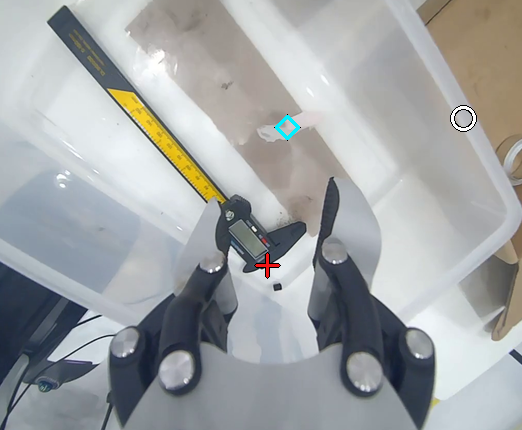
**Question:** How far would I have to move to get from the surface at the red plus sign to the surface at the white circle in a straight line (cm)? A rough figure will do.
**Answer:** About 18 centimetres.

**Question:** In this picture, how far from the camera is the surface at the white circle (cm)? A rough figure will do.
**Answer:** About 11 centimetres.

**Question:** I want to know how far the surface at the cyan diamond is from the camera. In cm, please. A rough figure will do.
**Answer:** About 19 centimetres.

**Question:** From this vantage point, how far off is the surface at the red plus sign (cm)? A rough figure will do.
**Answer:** About 23 centimetres.

